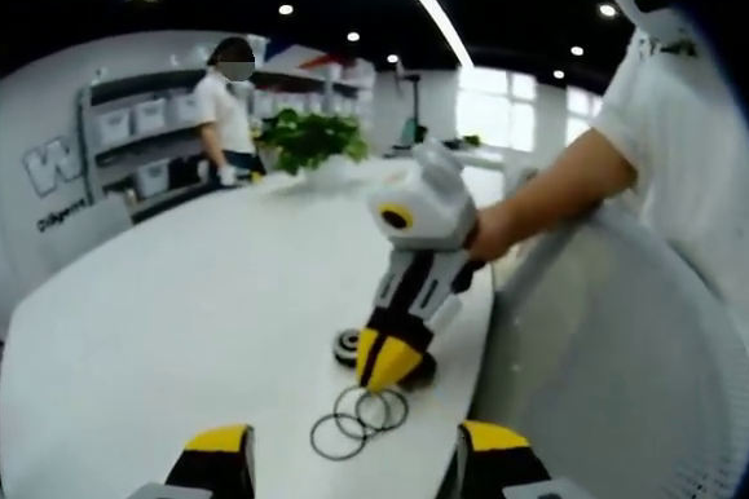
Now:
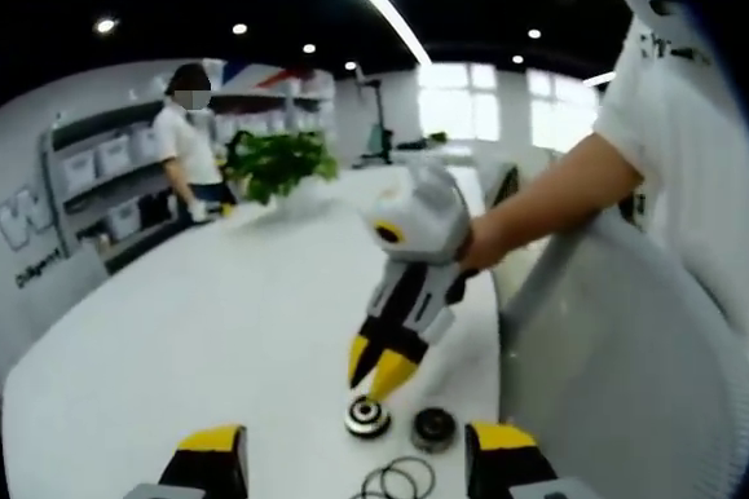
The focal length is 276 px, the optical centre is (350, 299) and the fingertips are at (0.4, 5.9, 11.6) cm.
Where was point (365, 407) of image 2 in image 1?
[353, 337]
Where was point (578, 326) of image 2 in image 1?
[572, 307]
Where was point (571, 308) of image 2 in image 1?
[566, 289]
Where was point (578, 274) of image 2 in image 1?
[576, 258]
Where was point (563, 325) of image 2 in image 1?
[557, 305]
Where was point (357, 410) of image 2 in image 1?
[346, 339]
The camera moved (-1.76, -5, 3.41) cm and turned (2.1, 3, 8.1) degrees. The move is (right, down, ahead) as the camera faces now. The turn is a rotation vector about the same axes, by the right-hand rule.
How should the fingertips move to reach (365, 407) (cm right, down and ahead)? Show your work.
Match in image 1: (353, 337)
Lens distortion: too large to triangulate
Depth ~ 23.8 cm
Right of the camera ~ 1.4 cm
Down from the camera ~ 9.9 cm
Offset = (right, down, depth) - fingertips = (1.4, 9.9, 23.8) - (0.4, 5.9, 11.6) = (1.0, 4.0, 12.2) cm
Would the fingertips close on that exact spot? no
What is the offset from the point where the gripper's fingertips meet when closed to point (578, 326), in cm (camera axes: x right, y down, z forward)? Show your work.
Match in image 1: (572, 307)
Lens distortion: too large to triangulate
Depth ~ 19.4 cm
Right of the camera ~ 21.7 cm
Down from the camera ~ 2.6 cm
Offset = (right, down, depth) - fingertips = (21.7, 2.6, 19.4) - (0.4, 5.9, 11.6) = (21.3, -3.3, 7.8) cm
Would the fingertips close on that exact spot? no
